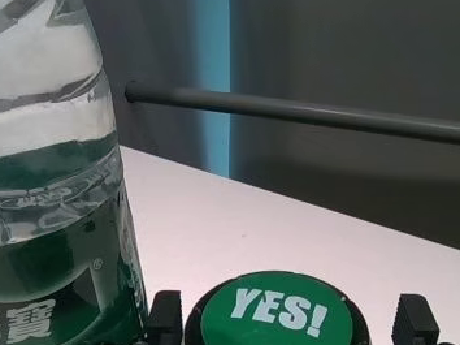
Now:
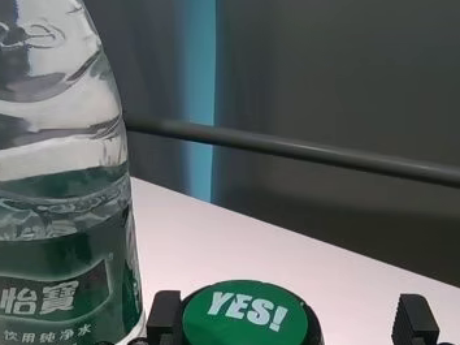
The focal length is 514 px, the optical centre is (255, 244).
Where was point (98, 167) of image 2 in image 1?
[69, 142]
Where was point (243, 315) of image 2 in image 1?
[274, 318]
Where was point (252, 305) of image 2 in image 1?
[285, 304]
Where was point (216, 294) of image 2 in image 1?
[240, 292]
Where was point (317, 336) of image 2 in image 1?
[365, 339]
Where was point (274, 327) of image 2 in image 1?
[313, 332]
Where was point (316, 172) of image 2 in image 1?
[340, 140]
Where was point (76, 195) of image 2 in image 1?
[40, 185]
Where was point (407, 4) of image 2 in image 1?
out of view
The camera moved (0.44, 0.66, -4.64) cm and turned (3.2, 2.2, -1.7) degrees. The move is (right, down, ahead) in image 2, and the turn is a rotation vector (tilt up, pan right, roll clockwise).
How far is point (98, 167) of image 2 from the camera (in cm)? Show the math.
Match in image 1: (69, 142)
Lens distortion: small
Without the rotation = (69, 142) rotated by (-3.2, -2.2, 1.7) degrees = (51, 165)
Parallax in x = 51 - 98 = -47 px
Pixels from centre = 51 - 255 = -204 px
Depth = (focal length * move right - pixels from centre * move ahead) / parallax = (514 * 0.44 - (-204) * (-4.64)) / (-47) = (226.16 - 946.56) / (-47) = -720.4 / (-47) = 15.3 cm
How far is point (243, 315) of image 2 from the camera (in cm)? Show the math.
Match in image 1: (274, 318)
Lens distortion: small
Without the rotation = (274, 318) rotated by (-3.2, -2.2, 1.7) degrees = (252, 348)
Parallax in y = 348 - 315 = 33 px
Pixels from centre = 348 - 244 = 104 px
Depth = (focal length * move down - pixels from centre * move ahead) / parallax = (514 * 0.66 - 104 * (-4.64)) / 33 = (339.24 - (-482.56)) / 33 = 821.8 / 33 = 24.9 cm
